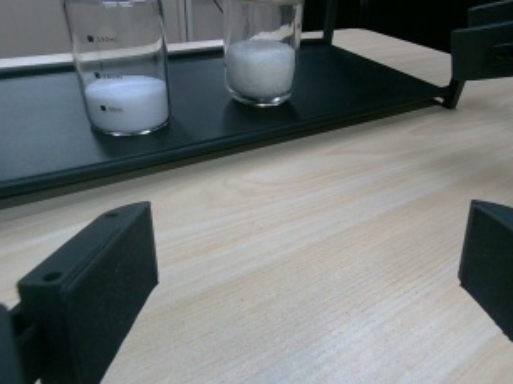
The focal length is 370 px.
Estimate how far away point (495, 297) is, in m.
0.077
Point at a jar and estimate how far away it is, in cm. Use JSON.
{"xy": [114, 19], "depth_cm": 20.3}
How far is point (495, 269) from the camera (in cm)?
7.7
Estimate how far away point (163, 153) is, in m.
0.223
